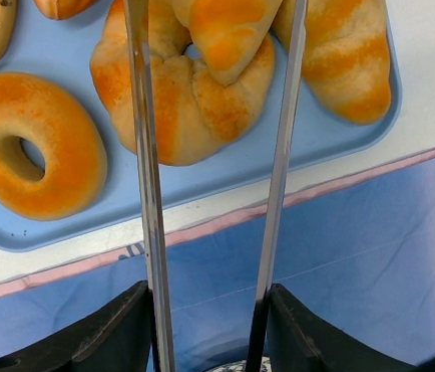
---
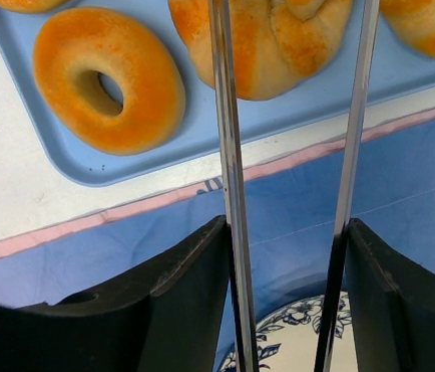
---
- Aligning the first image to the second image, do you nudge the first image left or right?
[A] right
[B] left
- A
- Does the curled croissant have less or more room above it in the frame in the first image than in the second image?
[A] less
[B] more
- B
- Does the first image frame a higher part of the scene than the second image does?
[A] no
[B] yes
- B
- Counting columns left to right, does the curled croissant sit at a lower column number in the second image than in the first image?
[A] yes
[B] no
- B
